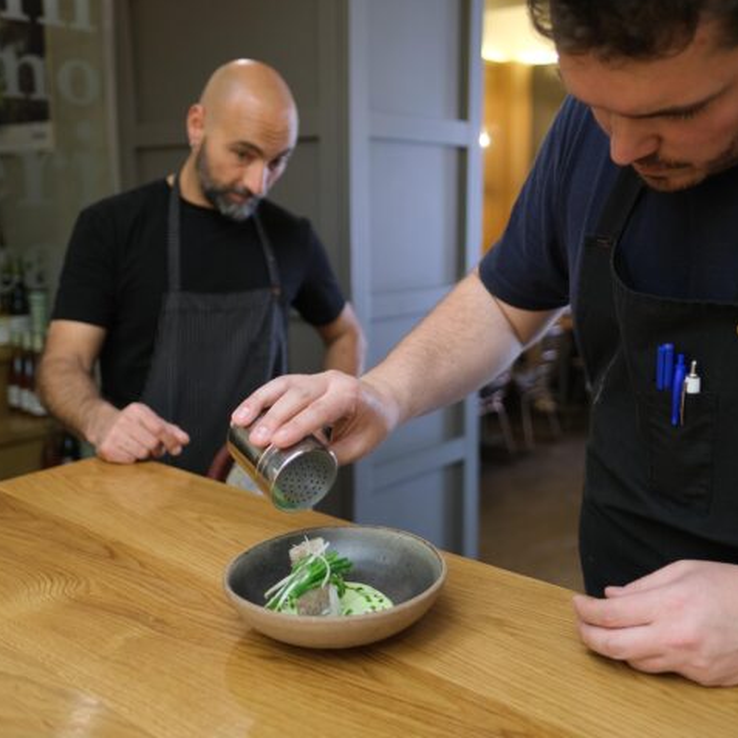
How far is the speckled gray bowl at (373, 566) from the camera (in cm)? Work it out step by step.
Opposite edges: (223, 582), (445, 582)
Actual span ≈ 26.9 cm
Span in pixels = 445 - 223 = 222 px
Focal length ≈ 880 px
Distance = focal length · actual span / span in pixels = 880 · 26.9 / 222 = 106.6 cm
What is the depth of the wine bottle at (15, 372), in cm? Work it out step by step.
Opposite edges: (19, 342), (12, 408)
Actual span ≈ 26.6 cm
Span in pixels = √((19 - 12)² + (408 - 342)²) = 66 px
Distance = focal length · actual span / span in pixels = 880 · 26.6 / 66 = 354.7 cm
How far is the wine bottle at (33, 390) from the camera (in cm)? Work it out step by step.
Opposite edges: (33, 333), (37, 416)
Actual span ≈ 32.7 cm
Span in pixels = √((37 - 33)² + (416 - 333)²) = 83 px
Distance = focal length · actual span / span in pixels = 880 · 32.7 / 83 = 346.7 cm
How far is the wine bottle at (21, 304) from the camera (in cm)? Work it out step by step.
Opposite edges: (12, 261), (24, 348)
Actual span ≈ 34.7 cm
Span in pixels = √((24 - 12)² + (348 - 261)²) = 88 px
Distance = focal length · actual span / span in pixels = 880 · 34.7 / 88 = 347.0 cm
